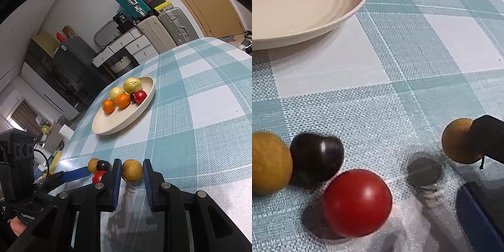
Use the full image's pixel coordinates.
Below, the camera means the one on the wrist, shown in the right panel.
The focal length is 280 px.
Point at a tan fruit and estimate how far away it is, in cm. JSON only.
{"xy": [263, 163], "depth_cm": 11.2}
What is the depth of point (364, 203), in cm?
11.1
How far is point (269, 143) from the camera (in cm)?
11.9
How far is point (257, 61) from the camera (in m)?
0.169
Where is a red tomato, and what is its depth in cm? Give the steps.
Pixel: (357, 203)
Opposite edges: (324, 219), (388, 187)
Size in pixels = √((388 - 324)² + (219 - 187)²) = 72 px
Real size ≈ 3.1 cm
Distance = focal length × real size / size in pixels = 280 × 3.1 / 72 = 12.1 cm
